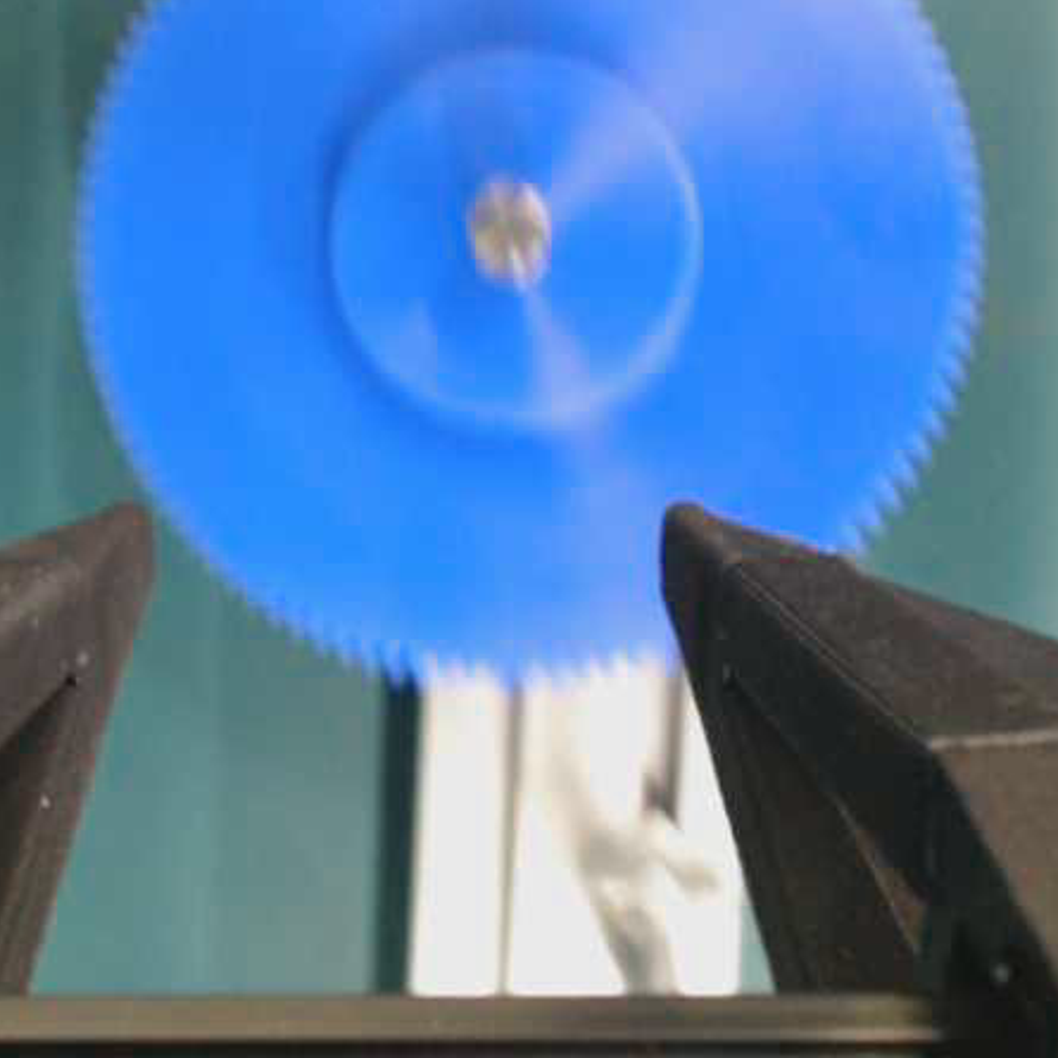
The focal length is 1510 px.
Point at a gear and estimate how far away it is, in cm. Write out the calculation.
Position in the image: (524, 441)
Endpoints: (84, 297), (975, 297)
Span in the image = 975 - 84 = 891 px
True span ≈ 15.2 cm
Distance = focal length * true span / span in the image = 1510 * 15.2 / 891 = 25.8 cm
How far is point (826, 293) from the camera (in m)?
0.251
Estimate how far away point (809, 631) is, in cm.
12.2
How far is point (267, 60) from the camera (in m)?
0.256
